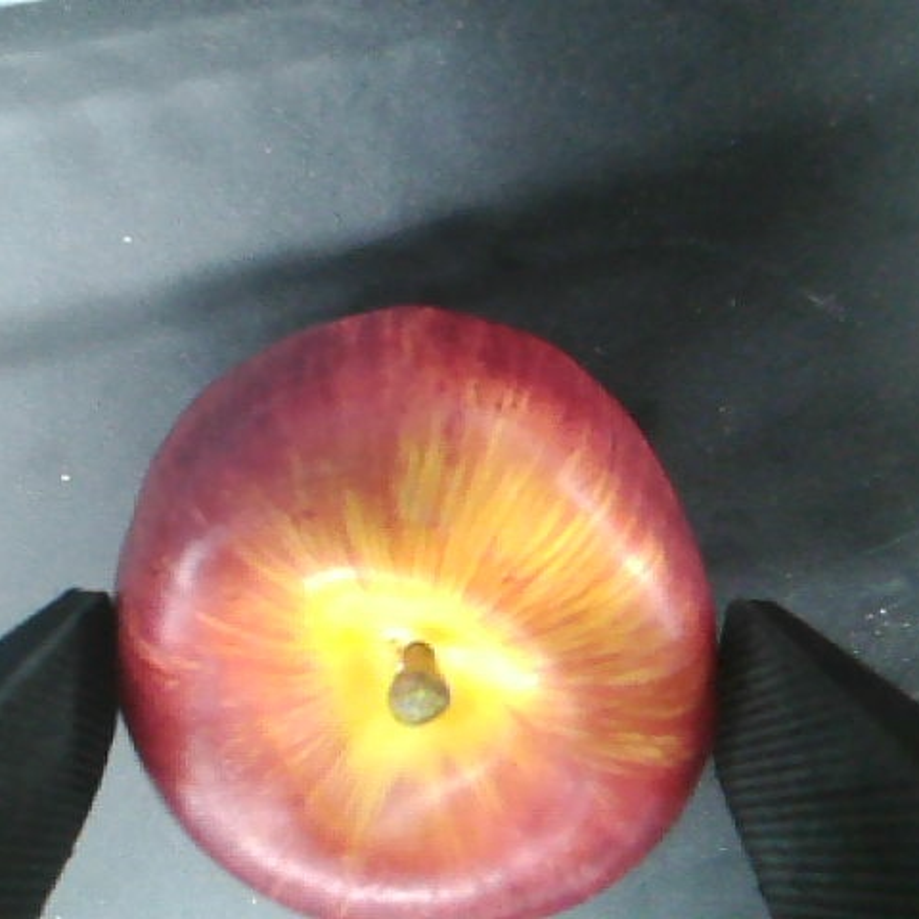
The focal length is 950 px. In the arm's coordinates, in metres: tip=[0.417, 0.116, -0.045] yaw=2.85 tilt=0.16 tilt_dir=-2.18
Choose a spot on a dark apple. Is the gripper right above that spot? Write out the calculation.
Dark apple: at (418, 623)
Going straight down, the gripper lands at: (430, 665)
Gap right in the picture: about -0.002 m
Gap up in the picture: about 0.012 m
Picture right, in the arm's axes = (cos(yaw), sin(yaw)) = (cos(2.85), sin(2.85)) = (-0.958, 0.287)
Picture up, in the arm's axes = (-sin(yaw), cos(yaw)) = (-0.287, -0.958)
Move = gap right * picture right + gap up * picture up = -0.002 * (-0.958, 0.287) + 0.012 * (-0.287, -0.958) = (-0.002, -0.012) m
Target = tip + move = (0.417, 0.116) + (-0.002, -0.012) = (0.415, 0.104) m
Distance to move = sqrt((-0.002)^2 + (-0.012)^2) = 0.012 m
Lined up (within 0.02 m)? 0.012 < 0.02, so yes
